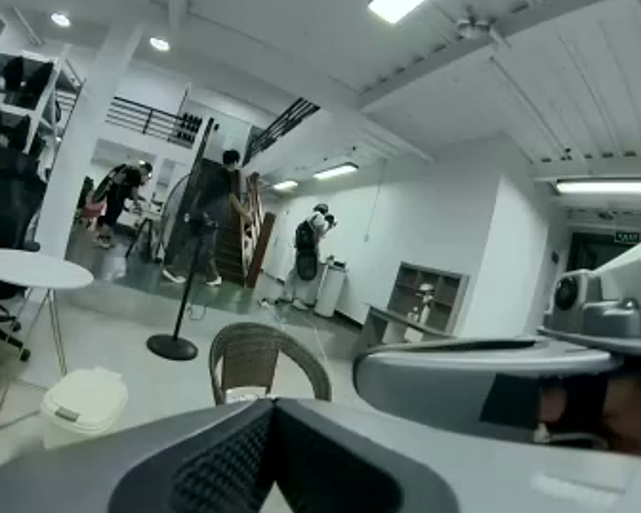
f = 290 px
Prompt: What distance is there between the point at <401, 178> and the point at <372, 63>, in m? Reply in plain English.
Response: Roughly 1.83 m.

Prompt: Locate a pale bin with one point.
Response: <88, 399>

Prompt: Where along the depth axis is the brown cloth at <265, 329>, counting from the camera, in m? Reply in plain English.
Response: I can't see the brown cloth here.

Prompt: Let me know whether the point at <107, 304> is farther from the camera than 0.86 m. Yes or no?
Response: Yes

